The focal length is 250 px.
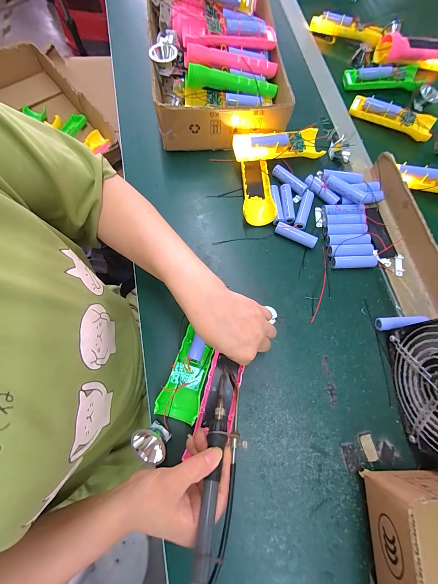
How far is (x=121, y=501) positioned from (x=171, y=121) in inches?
18.99

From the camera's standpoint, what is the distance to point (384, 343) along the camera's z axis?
1.114ft

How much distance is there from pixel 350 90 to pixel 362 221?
0.331 metres

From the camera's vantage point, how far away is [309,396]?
318 mm

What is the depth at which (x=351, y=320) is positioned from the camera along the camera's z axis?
0.351 m

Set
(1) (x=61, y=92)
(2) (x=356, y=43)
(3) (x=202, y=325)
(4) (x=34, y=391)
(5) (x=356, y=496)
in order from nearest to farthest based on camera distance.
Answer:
(4) (x=34, y=391) → (3) (x=202, y=325) → (5) (x=356, y=496) → (2) (x=356, y=43) → (1) (x=61, y=92)

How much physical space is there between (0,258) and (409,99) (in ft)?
2.520

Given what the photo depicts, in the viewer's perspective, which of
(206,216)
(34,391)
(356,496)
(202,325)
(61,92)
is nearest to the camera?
(34,391)

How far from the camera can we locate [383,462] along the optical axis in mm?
291

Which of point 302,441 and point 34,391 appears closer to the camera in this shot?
point 34,391

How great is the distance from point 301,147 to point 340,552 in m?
0.554

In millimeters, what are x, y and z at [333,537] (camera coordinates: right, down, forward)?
(131, 282, 269)

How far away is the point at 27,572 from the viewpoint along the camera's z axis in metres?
0.202

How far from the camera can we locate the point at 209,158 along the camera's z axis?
1.464 feet

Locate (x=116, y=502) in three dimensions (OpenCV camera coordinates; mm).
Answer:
(-94, 194, 223)

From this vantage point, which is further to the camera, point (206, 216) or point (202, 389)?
point (206, 216)

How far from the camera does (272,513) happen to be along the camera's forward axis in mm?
275

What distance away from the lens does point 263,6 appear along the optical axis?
1.674ft

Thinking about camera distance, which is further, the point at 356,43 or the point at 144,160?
the point at 356,43

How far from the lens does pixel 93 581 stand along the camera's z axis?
76.6 centimetres

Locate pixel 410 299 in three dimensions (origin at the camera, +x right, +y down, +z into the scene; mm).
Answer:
(283, 12, 355)

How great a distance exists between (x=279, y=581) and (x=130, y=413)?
245 mm

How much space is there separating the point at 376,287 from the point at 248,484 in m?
0.324
